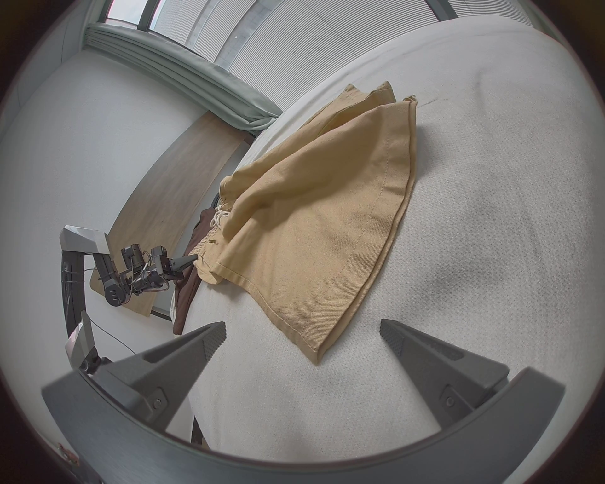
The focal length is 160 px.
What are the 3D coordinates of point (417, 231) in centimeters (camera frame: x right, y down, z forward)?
(6.6, -0.6, 8.1)

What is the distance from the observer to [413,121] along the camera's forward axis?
0.087 meters

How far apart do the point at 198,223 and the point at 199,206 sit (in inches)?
16.79

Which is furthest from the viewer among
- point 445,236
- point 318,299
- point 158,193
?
point 158,193

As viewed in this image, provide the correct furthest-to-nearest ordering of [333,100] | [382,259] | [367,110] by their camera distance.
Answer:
[333,100] → [367,110] → [382,259]

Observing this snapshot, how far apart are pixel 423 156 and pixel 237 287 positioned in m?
0.252

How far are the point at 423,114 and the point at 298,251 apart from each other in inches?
7.10

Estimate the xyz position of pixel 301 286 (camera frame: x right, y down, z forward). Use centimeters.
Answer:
(0.0, 3.6, 13.0)

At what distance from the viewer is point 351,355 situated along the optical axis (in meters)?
0.077

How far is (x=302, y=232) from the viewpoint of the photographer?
0.162 metres

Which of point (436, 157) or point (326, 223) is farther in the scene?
point (326, 223)

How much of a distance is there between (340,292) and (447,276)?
0.063m

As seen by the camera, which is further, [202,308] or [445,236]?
[202,308]

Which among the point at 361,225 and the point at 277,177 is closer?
the point at 361,225

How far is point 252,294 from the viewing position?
0.179 metres

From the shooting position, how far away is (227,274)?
19.7 cm

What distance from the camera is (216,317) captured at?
227 mm

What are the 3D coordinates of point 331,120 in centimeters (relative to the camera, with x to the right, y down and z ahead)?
(3.2, -13.3, 15.1)

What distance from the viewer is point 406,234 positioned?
86 millimetres

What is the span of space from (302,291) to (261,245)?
11.0 cm

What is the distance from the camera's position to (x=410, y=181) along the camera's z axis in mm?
96

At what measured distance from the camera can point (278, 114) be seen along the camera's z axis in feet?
3.412

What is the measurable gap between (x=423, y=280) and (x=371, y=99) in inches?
7.07
